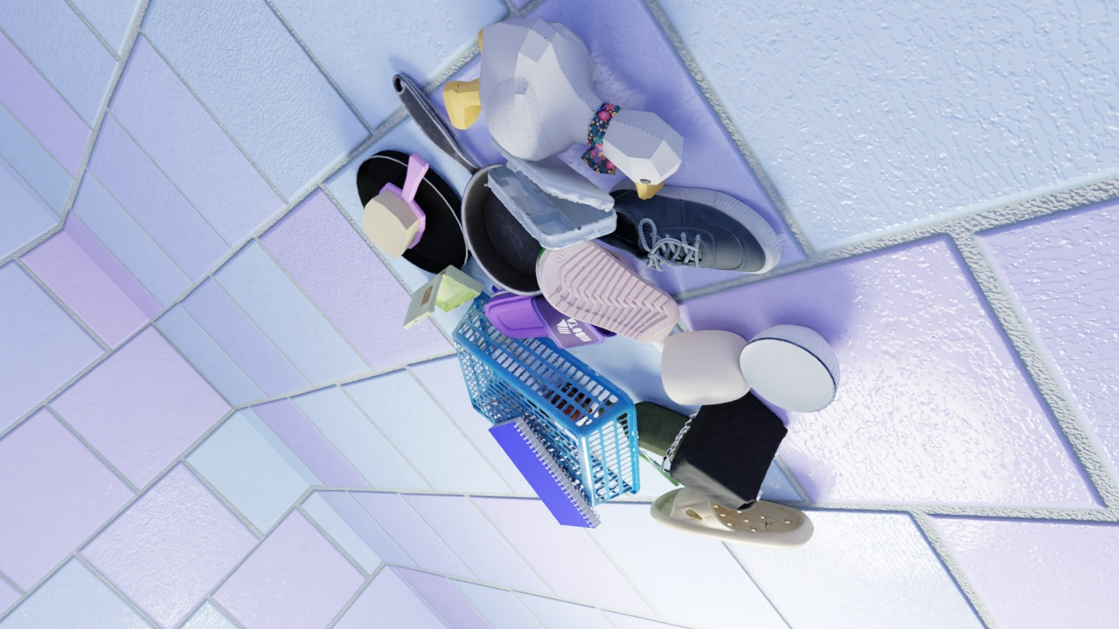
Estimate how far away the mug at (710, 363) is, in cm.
104.0
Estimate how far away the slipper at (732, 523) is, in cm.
124.1
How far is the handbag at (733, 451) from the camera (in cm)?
109.6
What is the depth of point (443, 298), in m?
1.28
